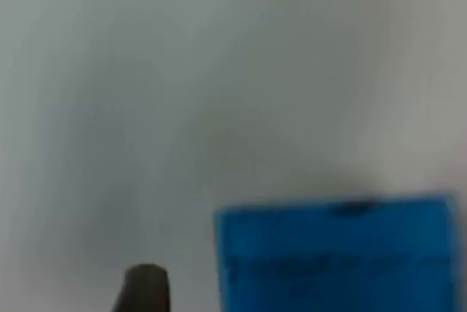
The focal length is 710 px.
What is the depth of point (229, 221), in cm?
17.2
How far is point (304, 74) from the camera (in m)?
0.231
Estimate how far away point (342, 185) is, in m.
0.226
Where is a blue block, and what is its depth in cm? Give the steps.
Location: (338, 286)
Edge pixels: (222, 302), (459, 290)
Size in the image = √((459 - 222)² + (302 - 290)²) = 237 px
Physical size ≈ 5.4 cm
Distance from the camera = focal length · physical size / size in the image = 710 · 5.4 / 237 = 16.2 cm
